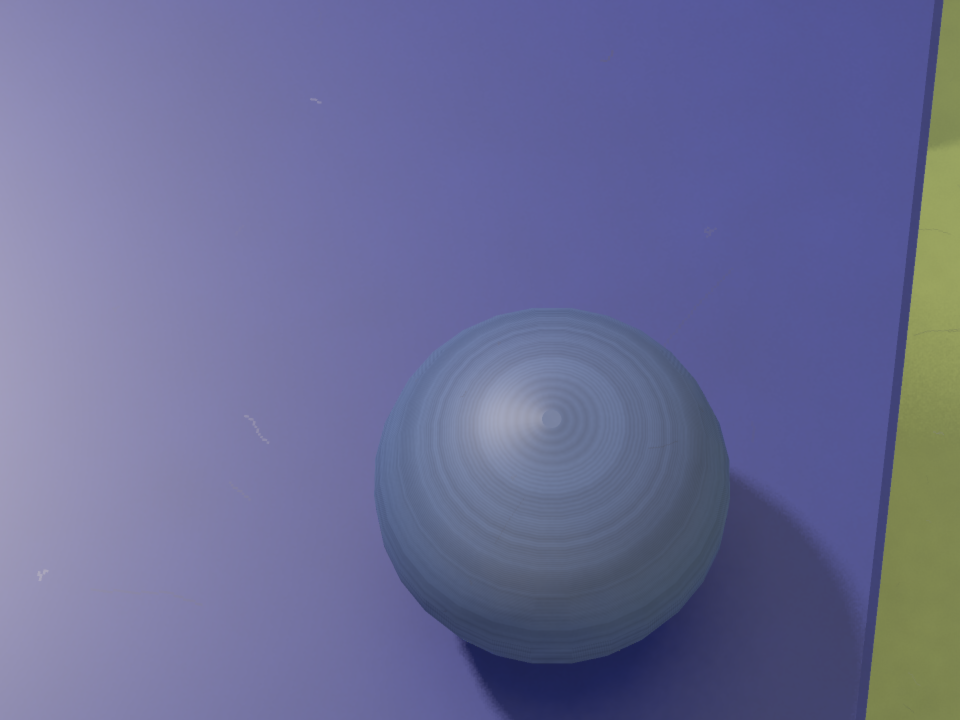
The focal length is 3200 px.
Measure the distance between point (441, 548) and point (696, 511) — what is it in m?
0.05

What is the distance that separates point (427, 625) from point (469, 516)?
60mm

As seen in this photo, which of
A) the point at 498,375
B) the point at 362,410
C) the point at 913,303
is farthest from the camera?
the point at 913,303

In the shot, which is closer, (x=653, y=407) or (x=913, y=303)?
(x=653, y=407)

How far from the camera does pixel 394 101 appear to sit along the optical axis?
0.67 metres

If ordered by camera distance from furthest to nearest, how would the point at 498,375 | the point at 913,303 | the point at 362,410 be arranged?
the point at 913,303 > the point at 362,410 > the point at 498,375

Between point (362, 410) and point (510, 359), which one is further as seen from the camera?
point (362, 410)

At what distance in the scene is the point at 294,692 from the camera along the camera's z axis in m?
0.62

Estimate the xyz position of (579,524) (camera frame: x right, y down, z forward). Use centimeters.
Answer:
(1.8, 2.9, 56.8)

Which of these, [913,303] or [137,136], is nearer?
[137,136]

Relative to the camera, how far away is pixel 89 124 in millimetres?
670

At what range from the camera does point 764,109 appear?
668 mm

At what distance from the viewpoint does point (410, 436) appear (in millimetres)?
582

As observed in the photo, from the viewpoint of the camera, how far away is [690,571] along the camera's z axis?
1.919ft

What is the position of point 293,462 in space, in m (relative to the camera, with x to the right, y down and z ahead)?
(-0.037, 0.020, 0.639)

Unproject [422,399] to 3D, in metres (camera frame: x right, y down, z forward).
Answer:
(-0.010, 0.007, 0.584)

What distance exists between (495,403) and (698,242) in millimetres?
98

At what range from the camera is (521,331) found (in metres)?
0.58

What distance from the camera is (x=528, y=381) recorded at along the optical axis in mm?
574

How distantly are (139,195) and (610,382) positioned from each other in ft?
0.44

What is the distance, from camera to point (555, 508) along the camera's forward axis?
0.57m

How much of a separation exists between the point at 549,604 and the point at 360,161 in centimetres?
13.0
